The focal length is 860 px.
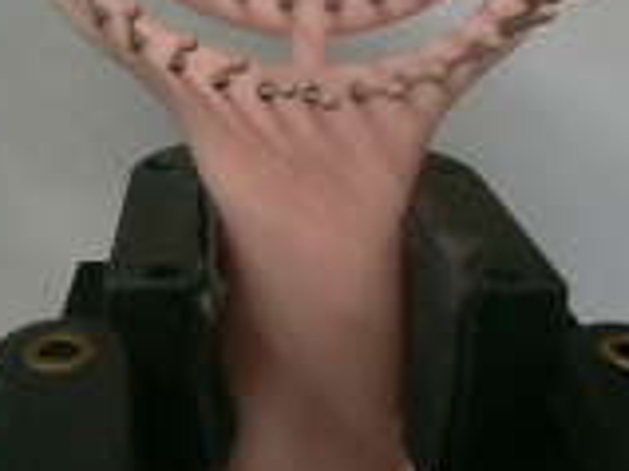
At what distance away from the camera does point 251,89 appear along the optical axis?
81mm

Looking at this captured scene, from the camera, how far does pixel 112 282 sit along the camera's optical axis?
7.3 cm

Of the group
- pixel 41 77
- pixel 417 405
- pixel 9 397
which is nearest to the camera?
pixel 9 397

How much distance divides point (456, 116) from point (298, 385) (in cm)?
17.8

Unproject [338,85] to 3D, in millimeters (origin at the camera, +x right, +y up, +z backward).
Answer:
(2, 15, -83)

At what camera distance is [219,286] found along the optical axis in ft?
0.277

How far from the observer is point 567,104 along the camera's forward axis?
0.260 m

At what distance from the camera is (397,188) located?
88mm

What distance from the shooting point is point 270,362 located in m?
0.089

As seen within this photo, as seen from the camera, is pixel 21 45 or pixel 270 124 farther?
pixel 21 45

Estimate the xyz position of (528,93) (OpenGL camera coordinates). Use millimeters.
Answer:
(63, 43, -263)

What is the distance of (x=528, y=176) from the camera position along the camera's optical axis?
24.1 cm

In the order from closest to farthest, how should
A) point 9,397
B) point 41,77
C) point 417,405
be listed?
point 9,397, point 417,405, point 41,77

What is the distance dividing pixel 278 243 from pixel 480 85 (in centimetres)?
19.1

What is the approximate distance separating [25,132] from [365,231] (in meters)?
0.179

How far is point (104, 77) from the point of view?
0.256 metres

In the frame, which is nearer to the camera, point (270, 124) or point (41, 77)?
point (270, 124)

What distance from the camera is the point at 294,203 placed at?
8.5 centimetres

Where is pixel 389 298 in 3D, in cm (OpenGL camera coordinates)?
(0.7, -0.6, -8.9)

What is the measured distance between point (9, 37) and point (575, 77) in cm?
17.7
